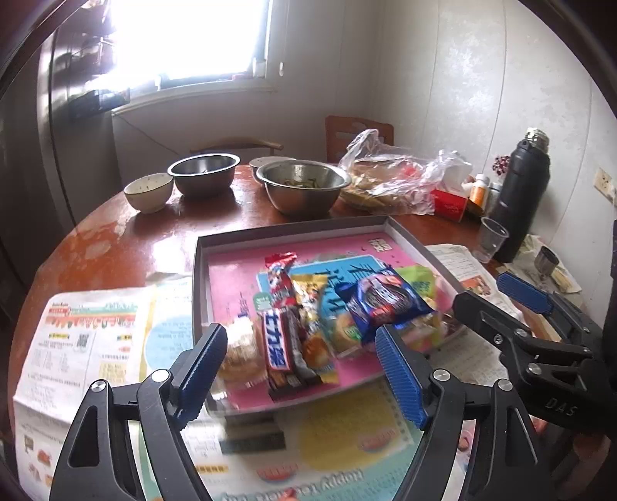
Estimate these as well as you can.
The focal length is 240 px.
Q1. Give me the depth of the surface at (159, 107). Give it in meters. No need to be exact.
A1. 0.86

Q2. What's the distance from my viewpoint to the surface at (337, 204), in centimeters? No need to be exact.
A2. 48

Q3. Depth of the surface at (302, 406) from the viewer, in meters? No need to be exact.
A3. 0.18

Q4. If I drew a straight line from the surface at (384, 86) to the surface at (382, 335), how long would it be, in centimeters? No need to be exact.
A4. 152

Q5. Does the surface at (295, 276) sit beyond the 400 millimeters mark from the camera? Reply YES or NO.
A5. NO

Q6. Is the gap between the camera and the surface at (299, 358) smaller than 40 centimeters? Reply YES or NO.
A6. YES

